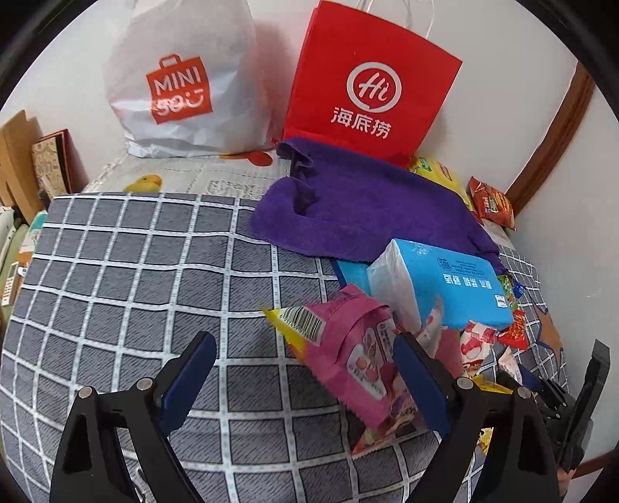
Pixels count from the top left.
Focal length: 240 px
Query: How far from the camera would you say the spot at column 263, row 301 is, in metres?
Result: approx. 0.190 m
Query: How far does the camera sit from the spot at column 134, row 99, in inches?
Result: approx. 7.9 in
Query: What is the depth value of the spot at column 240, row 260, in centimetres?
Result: approx. 20.9 cm
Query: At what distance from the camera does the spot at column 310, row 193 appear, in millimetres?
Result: approx. 271 mm
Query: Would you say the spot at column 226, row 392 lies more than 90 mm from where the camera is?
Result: yep
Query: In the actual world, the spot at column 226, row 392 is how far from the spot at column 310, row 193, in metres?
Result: approx. 0.224 m
